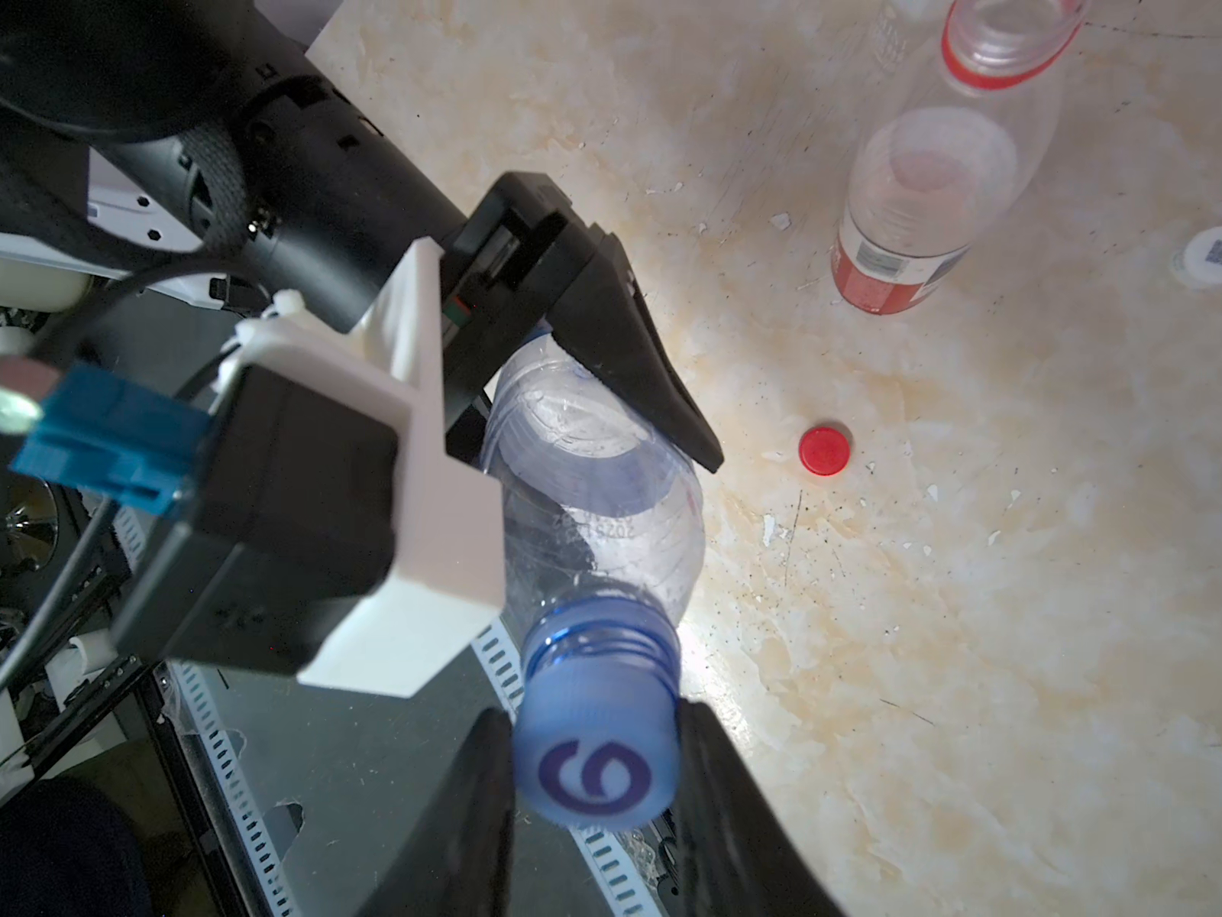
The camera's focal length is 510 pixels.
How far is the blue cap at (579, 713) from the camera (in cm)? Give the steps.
True size ≈ 2.7 cm
Edge pixels: (518, 713), (674, 713)
Size in pixels = 674 − 518 = 156 px
Distance from the camera = focal length × true size / size in pixels = 510 × 2.7 / 156 = 8.8 cm
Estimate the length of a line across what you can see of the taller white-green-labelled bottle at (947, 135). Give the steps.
True size ≈ 6.7 cm
Edge pixels: (885, 89), (1022, 190)
Size in pixels = √((1022 − 885)² + (190 − 89)²) = 170 px
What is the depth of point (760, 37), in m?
0.366
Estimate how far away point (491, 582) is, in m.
0.082
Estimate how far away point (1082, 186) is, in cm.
30.4
